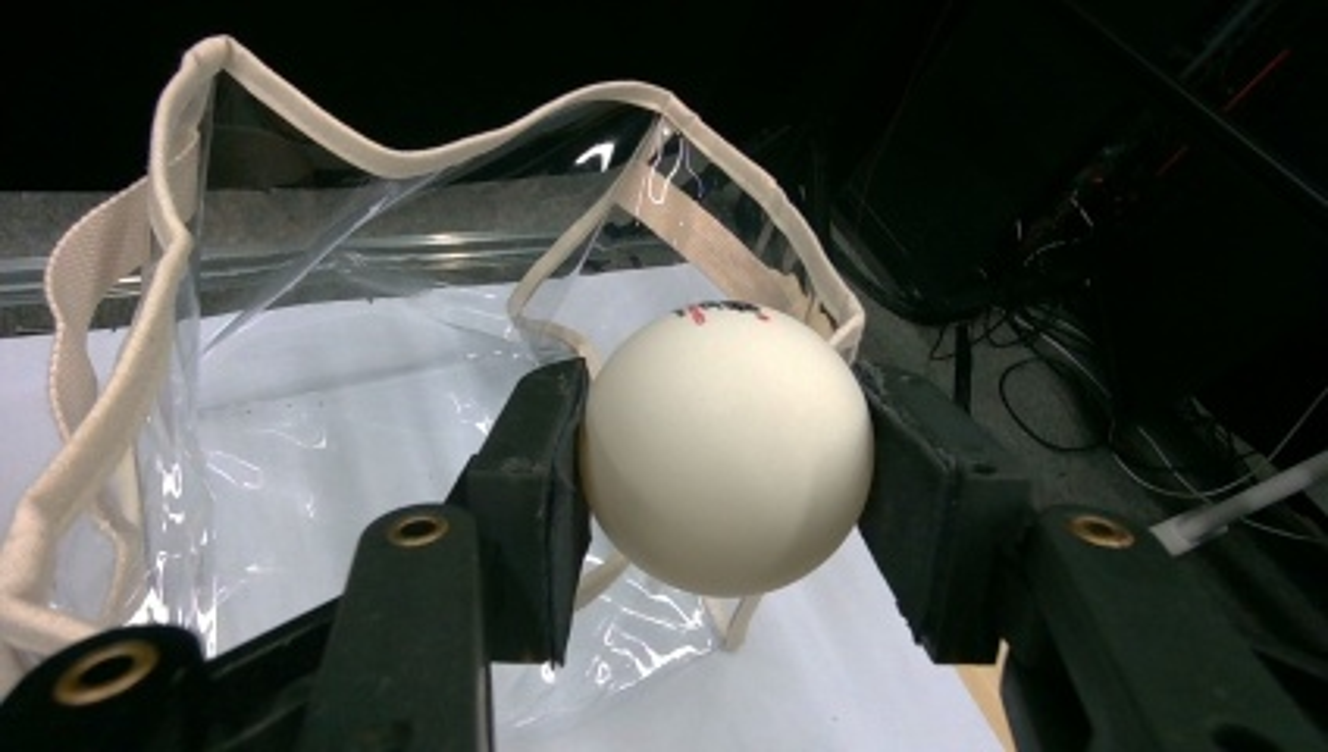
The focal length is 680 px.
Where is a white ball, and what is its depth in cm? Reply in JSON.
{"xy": [725, 430], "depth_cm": 8.0}
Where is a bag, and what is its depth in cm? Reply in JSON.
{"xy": [233, 446], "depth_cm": 33.8}
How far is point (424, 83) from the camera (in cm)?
108.6
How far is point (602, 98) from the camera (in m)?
0.309
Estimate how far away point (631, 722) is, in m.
0.312
